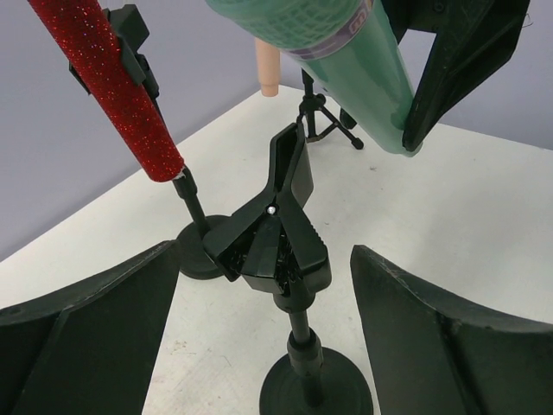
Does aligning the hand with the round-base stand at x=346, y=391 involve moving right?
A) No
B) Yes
B)
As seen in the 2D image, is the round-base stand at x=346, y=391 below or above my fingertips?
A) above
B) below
B)
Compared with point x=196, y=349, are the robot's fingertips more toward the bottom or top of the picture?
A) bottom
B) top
B)
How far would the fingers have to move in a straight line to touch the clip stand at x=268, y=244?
1.5 centimetres.
